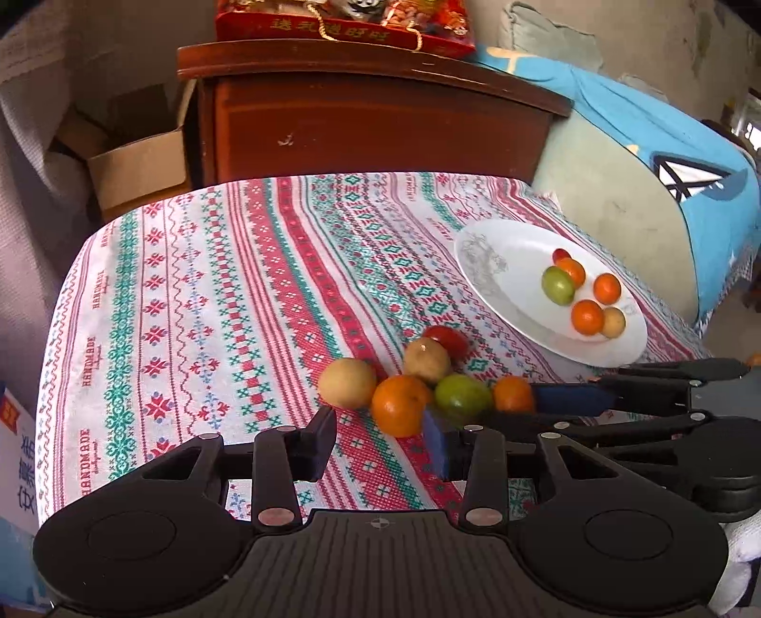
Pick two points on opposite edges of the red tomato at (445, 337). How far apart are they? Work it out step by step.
True size: about 2.8 cm
Endpoints: (431, 326), (465, 353)
Apparent size = sqrt((465 - 431)^2 + (353 - 326)^2) = 43 px
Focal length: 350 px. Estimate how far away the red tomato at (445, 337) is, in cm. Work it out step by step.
Depth = focal length * true size / apparent size = 350 * 2.8 / 43 = 22.8 cm
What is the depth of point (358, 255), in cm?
28.6
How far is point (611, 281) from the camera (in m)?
0.286
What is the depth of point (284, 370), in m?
0.198
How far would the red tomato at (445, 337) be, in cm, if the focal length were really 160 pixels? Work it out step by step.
Depth = focal length * true size / apparent size = 160 * 2.8 / 43 = 10.4 cm
